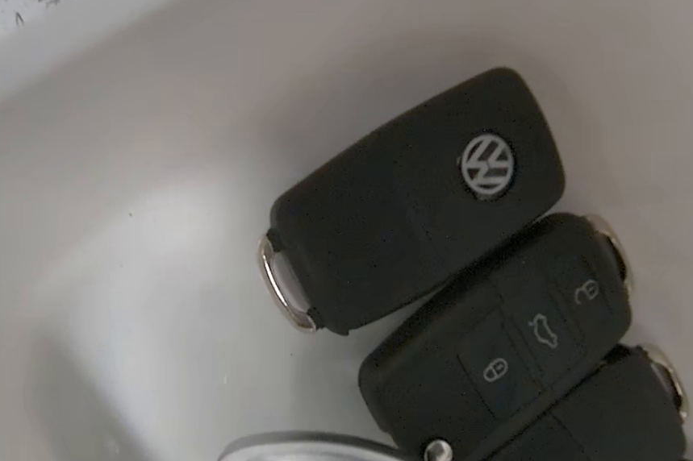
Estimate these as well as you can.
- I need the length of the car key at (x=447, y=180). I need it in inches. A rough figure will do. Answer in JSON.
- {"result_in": 3}
